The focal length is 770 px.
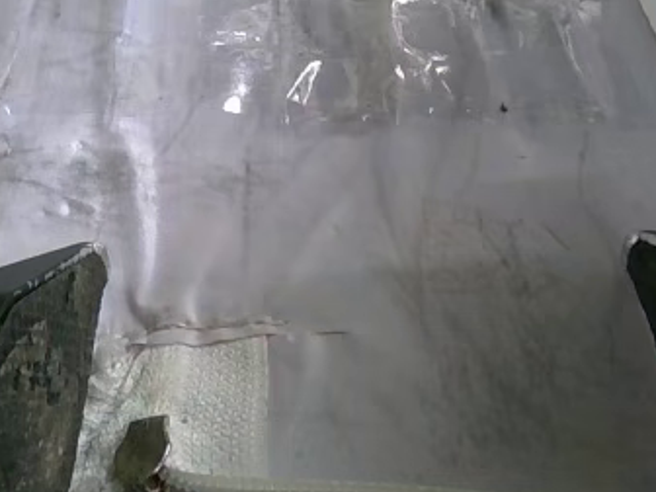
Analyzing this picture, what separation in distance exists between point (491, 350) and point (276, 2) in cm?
7.8

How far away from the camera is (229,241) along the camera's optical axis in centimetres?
11.2

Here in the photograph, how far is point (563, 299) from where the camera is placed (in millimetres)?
106

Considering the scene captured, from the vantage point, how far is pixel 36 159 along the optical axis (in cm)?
12.0

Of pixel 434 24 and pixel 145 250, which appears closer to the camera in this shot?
pixel 145 250

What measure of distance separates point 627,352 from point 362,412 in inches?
1.39

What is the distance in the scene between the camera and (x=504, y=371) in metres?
0.100

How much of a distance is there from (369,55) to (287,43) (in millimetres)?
15

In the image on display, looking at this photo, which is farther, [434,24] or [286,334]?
[434,24]

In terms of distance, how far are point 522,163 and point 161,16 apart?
0.071m

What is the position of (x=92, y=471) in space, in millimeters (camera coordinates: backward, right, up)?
(-93, -28, -27)

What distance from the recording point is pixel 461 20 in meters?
0.138

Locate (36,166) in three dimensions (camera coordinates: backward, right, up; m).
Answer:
(-0.119, -0.046, 0.012)

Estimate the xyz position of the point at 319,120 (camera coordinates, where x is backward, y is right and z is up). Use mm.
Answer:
(-125, -2, 20)

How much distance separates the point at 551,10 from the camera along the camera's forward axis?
14.0 centimetres

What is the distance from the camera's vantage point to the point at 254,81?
13.1 centimetres

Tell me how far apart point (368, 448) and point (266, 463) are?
0.040 ft

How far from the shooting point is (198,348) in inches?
4.04

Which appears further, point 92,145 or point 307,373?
point 92,145

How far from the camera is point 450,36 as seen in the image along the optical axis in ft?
0.446
